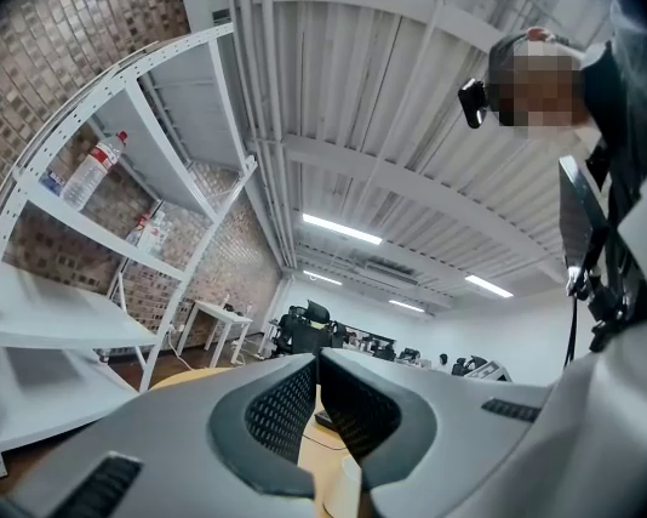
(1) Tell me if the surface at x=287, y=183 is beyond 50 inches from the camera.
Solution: Yes
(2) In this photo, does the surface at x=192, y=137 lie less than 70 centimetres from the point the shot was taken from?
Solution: No
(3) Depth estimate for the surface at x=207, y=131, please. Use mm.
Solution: 860 millimetres
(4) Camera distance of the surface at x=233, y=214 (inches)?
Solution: 83.2 inches
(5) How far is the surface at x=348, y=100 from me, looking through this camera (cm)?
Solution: 135.5 centimetres
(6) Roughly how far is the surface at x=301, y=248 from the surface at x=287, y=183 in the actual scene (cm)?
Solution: 206.9 centimetres
